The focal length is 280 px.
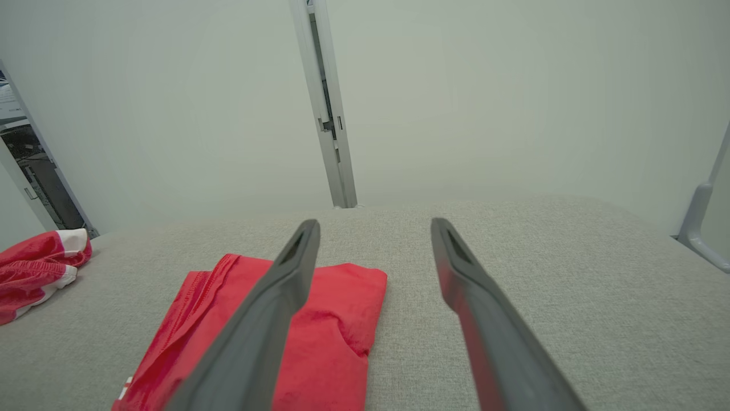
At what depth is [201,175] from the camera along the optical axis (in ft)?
2.88

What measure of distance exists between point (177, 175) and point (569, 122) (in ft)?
3.70

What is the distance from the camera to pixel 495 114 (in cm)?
69.5

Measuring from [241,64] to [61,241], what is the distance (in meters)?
0.54

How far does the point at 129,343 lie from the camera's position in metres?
0.29

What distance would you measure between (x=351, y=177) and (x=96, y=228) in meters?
1.02

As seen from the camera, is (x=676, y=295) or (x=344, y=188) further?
(x=344, y=188)

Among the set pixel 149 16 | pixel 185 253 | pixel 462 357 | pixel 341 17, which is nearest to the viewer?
pixel 462 357

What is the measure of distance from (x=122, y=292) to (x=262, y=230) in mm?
203

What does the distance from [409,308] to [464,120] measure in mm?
571

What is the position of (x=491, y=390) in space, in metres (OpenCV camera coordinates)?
(0.027, 0.039, 0.059)

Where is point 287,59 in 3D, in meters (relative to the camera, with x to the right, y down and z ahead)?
(-0.196, -0.362, 0.705)

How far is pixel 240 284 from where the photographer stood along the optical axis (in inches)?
11.45

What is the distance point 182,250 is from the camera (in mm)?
452

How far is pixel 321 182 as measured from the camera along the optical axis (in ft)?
2.74

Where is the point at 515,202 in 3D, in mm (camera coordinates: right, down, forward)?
(251, -1, 469)

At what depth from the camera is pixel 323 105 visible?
2.436 feet

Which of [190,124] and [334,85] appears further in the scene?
[190,124]

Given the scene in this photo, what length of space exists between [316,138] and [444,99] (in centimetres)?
35.0

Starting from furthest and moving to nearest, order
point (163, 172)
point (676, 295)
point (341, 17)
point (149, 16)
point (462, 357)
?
point (163, 172) > point (149, 16) > point (341, 17) > point (676, 295) > point (462, 357)

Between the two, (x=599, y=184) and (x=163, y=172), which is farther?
(x=163, y=172)

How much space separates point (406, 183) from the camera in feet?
2.63

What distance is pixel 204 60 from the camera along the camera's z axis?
2.395ft
